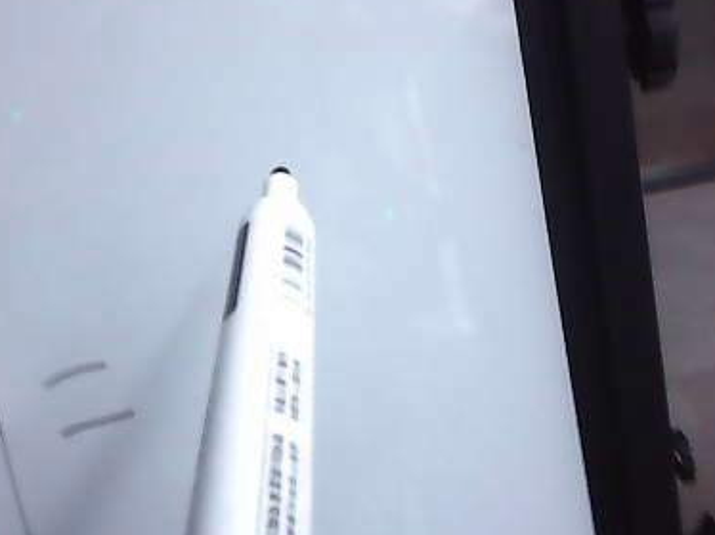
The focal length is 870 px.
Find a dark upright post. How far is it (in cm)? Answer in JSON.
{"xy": [574, 174], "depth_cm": 35.5}
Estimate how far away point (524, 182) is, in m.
0.367
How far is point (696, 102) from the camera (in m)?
2.863
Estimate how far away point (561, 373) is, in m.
0.397
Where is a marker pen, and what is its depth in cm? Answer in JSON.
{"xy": [268, 444], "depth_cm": 10.9}
